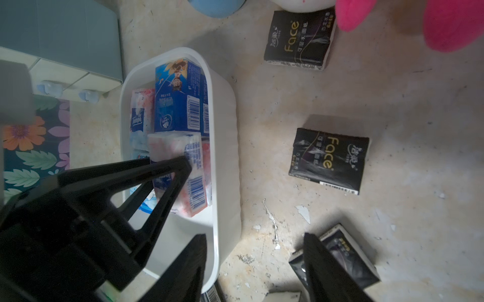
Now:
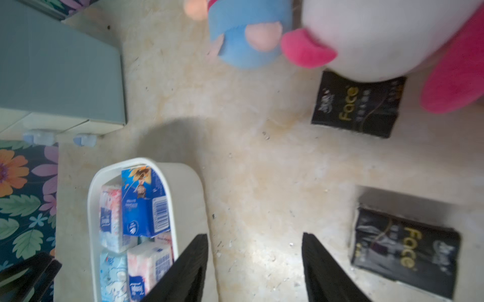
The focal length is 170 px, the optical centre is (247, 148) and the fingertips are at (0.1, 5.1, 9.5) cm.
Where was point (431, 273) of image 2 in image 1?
[344, 170]
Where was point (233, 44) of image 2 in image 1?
out of view
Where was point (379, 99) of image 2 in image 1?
[315, 30]
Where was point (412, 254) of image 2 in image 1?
[330, 157]
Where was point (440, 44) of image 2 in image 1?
out of view
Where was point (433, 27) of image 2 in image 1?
out of view
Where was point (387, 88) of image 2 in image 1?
[321, 19]
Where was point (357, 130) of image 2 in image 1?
[297, 60]
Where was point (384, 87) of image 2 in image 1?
[319, 19]
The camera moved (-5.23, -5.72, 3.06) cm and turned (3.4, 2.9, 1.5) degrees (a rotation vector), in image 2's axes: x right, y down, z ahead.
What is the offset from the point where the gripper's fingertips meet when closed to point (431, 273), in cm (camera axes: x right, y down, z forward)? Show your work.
Same point in image 1: (344, 170)
Lens distortion: small
Without the rotation = (344, 170) rotated by (-3.4, -2.9, -1.5) degrees = (334, 177)
Parallax in x = 334 - 431 = -97 px
Pixels from centre = 334 - 247 = 87 px
Depth = (focal length * move right - pixels from centre * move ahead) / parallax = (170 * (-5.23) - 87 * 3.06) / (-97) = (-889.1 - 266.22) / (-97) = -1155.32 / (-97) = 11.9 cm
Right of the camera ≈ 13.0 cm
Down from the camera ≈ 8.2 cm
From the fingertips = (right, down, depth) - fingertips = (13.0, 8.2, 11.9) - (0.1, 5.1, 9.5) = (12.9, 3.1, 2.4) cm
Would the fingertips close on that exact spot? no
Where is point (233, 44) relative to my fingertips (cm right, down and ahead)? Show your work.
Same point in image 1: out of view, so can't triangulate
Depth ≈ 14.8 cm
Right of the camera ≈ -1.2 cm
Down from the camera ≈ -8.4 cm
From the fingertips = (right, down, depth) - fingertips = (-1.2, -8.4, 14.8) - (0.1, 5.1, 9.5) = (-1.3, -13.5, 5.3) cm
Would the fingertips close on that exact spot? no
